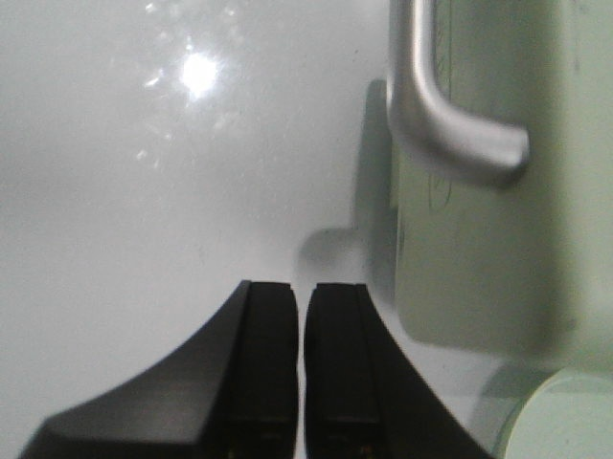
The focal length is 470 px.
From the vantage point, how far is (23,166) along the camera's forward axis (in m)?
0.321

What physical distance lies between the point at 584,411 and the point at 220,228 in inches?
12.62

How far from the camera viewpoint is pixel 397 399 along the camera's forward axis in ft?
0.240

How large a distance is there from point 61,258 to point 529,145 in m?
0.292

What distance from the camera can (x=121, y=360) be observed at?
31.0 cm

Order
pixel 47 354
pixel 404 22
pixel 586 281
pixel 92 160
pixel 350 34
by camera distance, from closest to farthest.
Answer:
pixel 586 281 < pixel 404 22 < pixel 47 354 < pixel 92 160 < pixel 350 34

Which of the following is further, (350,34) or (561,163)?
(350,34)

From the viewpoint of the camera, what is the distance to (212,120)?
1.181ft

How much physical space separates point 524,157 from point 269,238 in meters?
0.233

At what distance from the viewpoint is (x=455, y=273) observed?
0.188 metres

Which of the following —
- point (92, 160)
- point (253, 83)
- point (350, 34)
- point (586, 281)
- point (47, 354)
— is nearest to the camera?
point (586, 281)

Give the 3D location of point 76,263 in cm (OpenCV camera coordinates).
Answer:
(-15.4, 3.7, 31.6)

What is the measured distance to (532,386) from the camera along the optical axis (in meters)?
0.372

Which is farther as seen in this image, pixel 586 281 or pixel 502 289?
pixel 502 289

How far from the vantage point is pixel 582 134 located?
130 millimetres

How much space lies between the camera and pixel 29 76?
1.100 ft

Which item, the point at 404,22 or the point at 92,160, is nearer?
the point at 404,22

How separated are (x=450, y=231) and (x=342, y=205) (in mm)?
178

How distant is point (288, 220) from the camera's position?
1.171ft

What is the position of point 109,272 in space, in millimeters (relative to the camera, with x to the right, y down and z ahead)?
(-134, 43, 320)

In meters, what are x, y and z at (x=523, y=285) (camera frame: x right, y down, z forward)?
(0.064, 0.023, 0.139)

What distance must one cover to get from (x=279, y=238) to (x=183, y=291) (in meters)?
0.078
